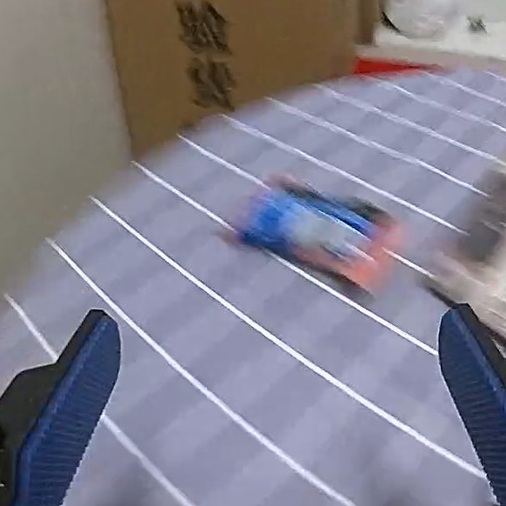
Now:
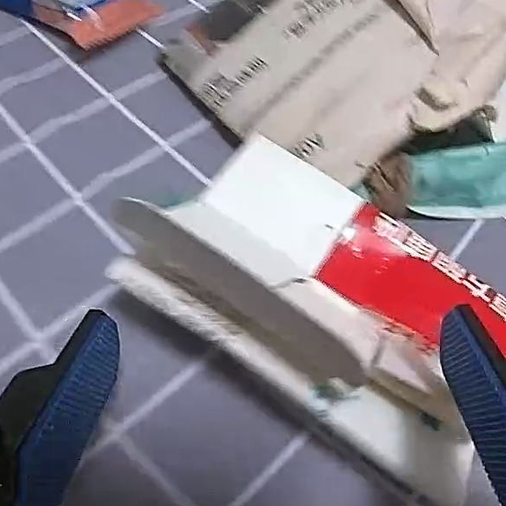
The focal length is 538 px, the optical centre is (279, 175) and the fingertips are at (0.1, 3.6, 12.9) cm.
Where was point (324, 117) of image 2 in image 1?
out of view
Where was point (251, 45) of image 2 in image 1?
out of view
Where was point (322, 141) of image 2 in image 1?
out of view
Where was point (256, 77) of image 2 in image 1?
out of view
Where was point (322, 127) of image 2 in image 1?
out of view
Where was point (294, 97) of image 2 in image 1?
out of view
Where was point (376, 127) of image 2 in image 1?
out of view
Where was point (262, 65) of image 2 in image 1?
out of view
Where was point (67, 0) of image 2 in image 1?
[330, 240]
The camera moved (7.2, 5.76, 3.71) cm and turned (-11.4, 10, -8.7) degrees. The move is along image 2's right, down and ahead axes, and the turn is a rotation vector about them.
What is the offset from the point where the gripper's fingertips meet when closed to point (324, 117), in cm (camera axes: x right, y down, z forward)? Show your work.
Same point in image 1: out of view, so can't triangulate
Estimated depth ≈ 17.8 cm
Right of the camera = (x - centre x) · depth / focal length = (324 - 279) · 17.8 / 538 = 1.5 cm
Down from the camera = (y - centre y) · depth / focal length = (117 - 175) · 17.8 / 538 = -1.9 cm
From the fingertips = (right, down, depth) - fingertips = (1.5, -1.9, 17.8) - (0.1, 3.6, 12.9) = (1.4, -5.5, 4.9) cm
Would closing now pinch that exact spot? no
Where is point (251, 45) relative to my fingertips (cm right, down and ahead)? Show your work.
Same point in image 1: out of view, so can't triangulate
Estimated depth ≈ 20.0 cm
Right of the camera = (x - centre x) · depth / focal length = (251 - 279) · 20.0 / 538 = -1.0 cm
Down from the camera = (y - centre y) · depth / focal length = (45 - 175) · 20.0 / 538 = -4.8 cm
From the fingertips = (right, down, depth) - fingertips = (-1.0, -4.8, 20.0) - (0.1, 3.6, 12.9) = (-1.1, -8.4, 7.1) cm
Would closing now pinch that exact spot? no
